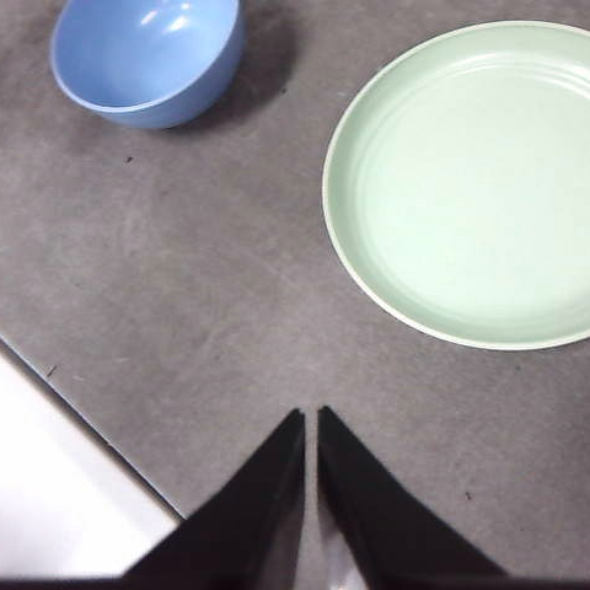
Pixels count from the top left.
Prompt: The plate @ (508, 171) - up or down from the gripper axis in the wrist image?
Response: up

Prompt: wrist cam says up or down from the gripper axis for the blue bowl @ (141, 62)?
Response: up

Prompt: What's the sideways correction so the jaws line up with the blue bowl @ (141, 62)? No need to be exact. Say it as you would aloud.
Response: left by thirteen centimetres

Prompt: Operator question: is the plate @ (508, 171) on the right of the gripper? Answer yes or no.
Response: yes

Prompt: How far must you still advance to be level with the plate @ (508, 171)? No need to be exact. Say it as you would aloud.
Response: twenty-three centimetres

